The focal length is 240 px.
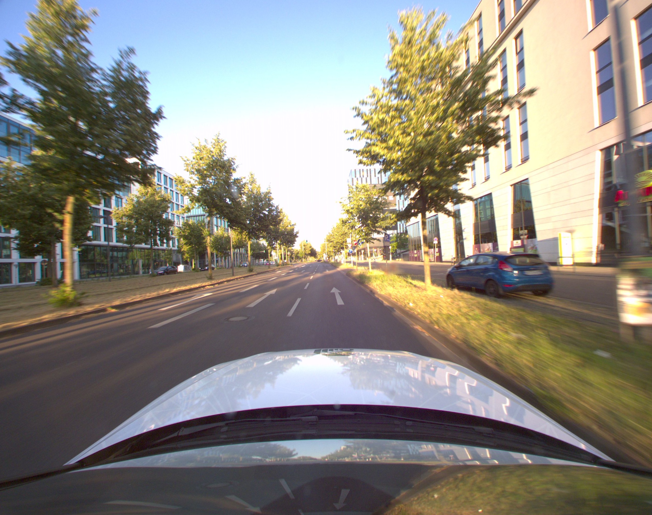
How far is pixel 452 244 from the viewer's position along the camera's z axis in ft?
101

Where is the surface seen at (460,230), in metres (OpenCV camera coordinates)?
(16.67, -3.28, 31.35)

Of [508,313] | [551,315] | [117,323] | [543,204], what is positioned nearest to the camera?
[551,315]

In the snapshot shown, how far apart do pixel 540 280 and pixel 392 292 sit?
4.32m

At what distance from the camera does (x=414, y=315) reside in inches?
226

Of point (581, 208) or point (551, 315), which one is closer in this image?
point (551, 315)

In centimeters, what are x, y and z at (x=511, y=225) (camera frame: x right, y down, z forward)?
(1587, -260, 2138)

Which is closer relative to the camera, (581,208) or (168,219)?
(581,208)

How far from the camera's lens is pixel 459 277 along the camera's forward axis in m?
9.44

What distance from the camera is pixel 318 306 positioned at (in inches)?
306

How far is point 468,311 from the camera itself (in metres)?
5.44

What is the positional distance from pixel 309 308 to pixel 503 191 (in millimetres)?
22876

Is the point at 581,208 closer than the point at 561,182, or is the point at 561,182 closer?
the point at 581,208

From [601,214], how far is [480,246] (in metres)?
11.1

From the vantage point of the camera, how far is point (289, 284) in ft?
49.3

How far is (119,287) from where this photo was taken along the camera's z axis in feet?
57.2

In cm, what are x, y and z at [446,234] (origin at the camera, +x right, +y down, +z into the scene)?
(1539, -282, 3231)

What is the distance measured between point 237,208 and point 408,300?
14959mm

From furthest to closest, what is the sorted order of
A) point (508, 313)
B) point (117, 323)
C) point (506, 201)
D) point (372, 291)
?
point (506, 201)
point (372, 291)
point (117, 323)
point (508, 313)

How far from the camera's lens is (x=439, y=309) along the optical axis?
570 cm

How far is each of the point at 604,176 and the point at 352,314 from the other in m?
18.4

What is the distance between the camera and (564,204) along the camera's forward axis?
16501mm

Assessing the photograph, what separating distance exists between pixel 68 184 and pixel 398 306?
1080 cm
